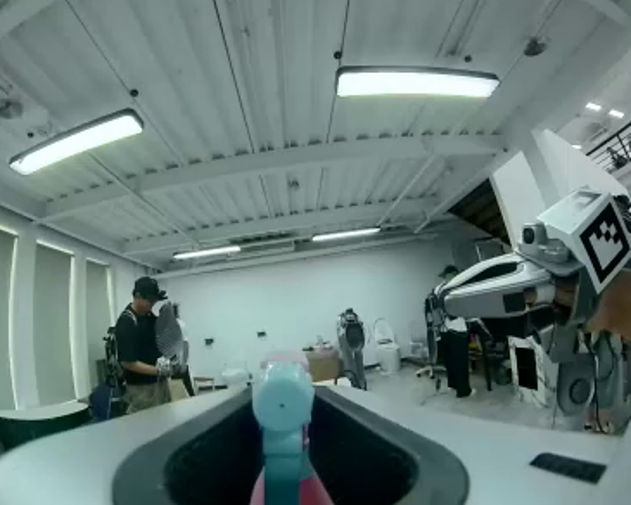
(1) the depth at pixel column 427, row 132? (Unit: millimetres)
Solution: 2660 millimetres.
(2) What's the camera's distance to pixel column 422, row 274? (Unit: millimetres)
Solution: 5385 millimetres.
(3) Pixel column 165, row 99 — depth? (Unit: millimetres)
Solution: 1595 millimetres.
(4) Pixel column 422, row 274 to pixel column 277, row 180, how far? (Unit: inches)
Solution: 148.7 inches.
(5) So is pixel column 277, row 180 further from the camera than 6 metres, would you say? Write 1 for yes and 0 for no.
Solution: 0
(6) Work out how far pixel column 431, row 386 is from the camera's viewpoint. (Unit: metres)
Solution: 3.562 metres.
